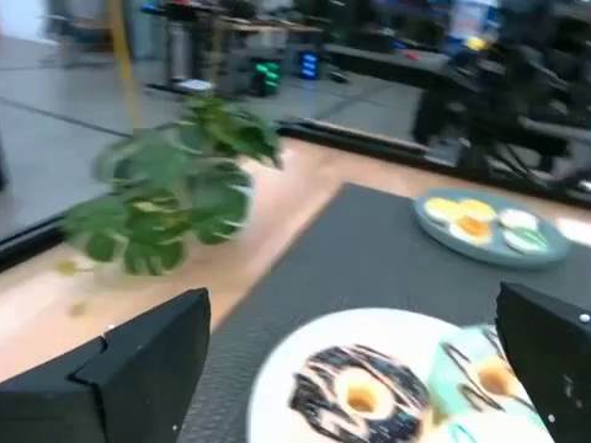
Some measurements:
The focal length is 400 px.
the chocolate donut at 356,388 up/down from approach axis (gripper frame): Down: 112 mm.
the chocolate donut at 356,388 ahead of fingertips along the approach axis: 89 mm.
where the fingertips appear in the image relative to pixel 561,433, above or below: Above.
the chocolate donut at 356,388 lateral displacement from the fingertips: Right: 14 mm.
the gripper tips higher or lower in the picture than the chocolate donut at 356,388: Higher.
